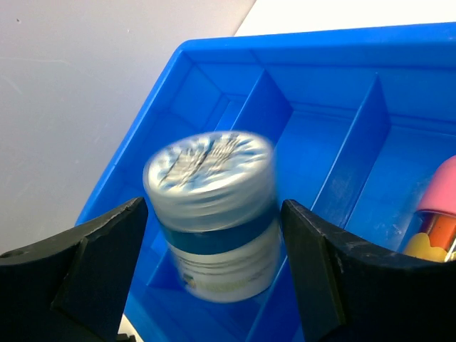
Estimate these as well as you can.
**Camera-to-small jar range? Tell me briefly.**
Around 11.7 centimeters.

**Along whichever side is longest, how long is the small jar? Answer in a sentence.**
I'd put the small jar at 8.4 centimeters.

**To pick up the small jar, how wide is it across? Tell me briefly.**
5.5 centimeters or so.

